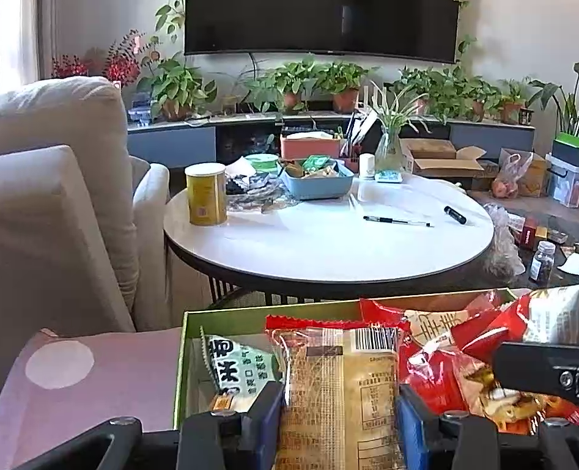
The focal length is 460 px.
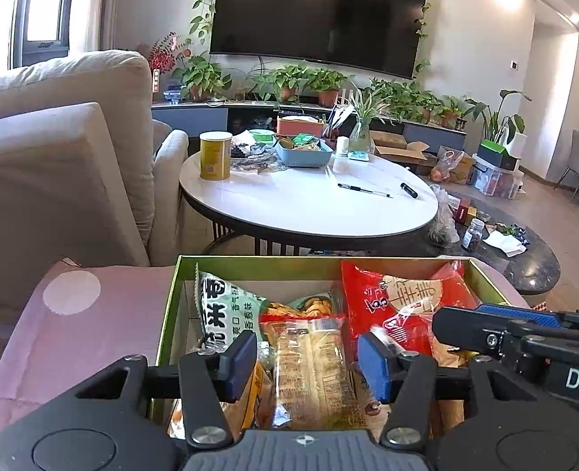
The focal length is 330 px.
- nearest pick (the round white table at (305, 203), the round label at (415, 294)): the round label
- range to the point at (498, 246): 85.1 cm
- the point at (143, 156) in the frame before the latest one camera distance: 223.1 cm
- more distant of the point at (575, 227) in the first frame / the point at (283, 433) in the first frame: the point at (575, 227) in the first frame
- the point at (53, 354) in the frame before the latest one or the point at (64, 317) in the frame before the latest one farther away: the point at (64, 317) in the frame before the latest one
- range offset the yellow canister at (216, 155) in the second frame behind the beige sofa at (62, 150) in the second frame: 52.5 cm
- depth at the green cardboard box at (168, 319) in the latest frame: 19.5 cm
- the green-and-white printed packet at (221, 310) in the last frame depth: 22.0 cm
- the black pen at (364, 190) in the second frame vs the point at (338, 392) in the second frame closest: the point at (338, 392) in the second frame
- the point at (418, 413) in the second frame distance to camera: 6.4 cm
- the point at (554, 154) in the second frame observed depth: 307.7 cm
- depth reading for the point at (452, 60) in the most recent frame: 234.3 cm
